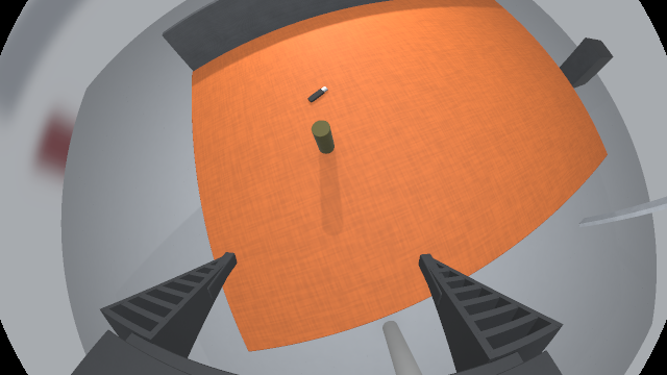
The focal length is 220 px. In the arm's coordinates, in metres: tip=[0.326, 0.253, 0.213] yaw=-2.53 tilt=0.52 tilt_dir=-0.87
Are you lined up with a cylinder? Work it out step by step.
Cylinder: at (323, 136)
Where the gripper would land: (347, 246)
Gap right in the image ≈ -0.036 m
Gap up in the image ≈ 0.186 m
Image right, in the arm's axes = (cos(yaw), sin(yaw)) = (cos(-2.53), sin(-2.53)) = (-0.819, -0.574)
Image up, in the arm's axes = (-sin(yaw), cos(yaw)) = (0.574, -0.819)
Move = gap right × image right + gap up × image up = -0.036 × (-0.819, -0.574) + 0.186 × (0.574, -0.819) = (0.136, -0.132) m
Target = tip + move = (0.326, 0.253) + (0.136, -0.132) = (0.462, 0.121) m
Distance to move = √(0.136² + (-0.132)²) = 0.190 m
Lined up (within 0.02 m)? 0.190 ≥ 0.02, so no
